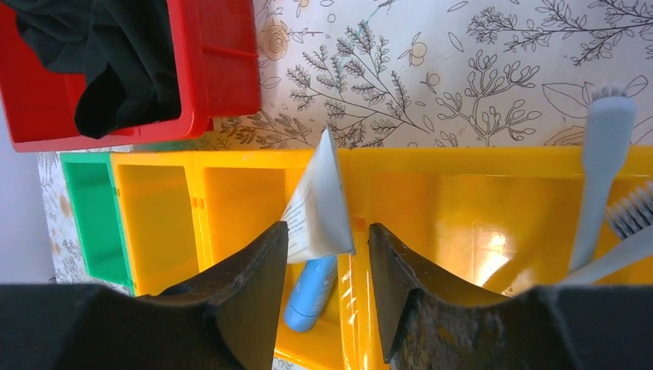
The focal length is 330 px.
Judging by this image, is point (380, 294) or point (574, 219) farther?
point (574, 219)

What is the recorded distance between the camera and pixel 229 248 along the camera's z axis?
237 millimetres

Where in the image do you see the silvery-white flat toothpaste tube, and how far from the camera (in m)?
(319, 193), 0.134 m

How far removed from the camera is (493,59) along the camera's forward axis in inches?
7.05

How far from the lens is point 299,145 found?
267 millimetres

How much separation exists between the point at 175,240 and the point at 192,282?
27.9cm

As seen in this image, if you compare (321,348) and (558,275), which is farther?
(321,348)

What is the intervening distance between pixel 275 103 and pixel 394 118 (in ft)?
0.35

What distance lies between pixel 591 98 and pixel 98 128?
13.23 inches

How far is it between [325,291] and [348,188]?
121mm

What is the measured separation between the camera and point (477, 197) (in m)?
0.20

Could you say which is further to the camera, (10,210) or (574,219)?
(10,210)

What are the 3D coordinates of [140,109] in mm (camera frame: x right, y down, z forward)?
(-159, -66, 278)

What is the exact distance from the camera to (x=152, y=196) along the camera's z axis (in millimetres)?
310

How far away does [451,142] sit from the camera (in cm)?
20.0

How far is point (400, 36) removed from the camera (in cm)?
20.5

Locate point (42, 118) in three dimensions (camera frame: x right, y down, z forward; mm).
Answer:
(-411, -101, 471)

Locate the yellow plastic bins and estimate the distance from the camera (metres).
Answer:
(462, 208), 0.202 metres

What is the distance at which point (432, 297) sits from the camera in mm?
63
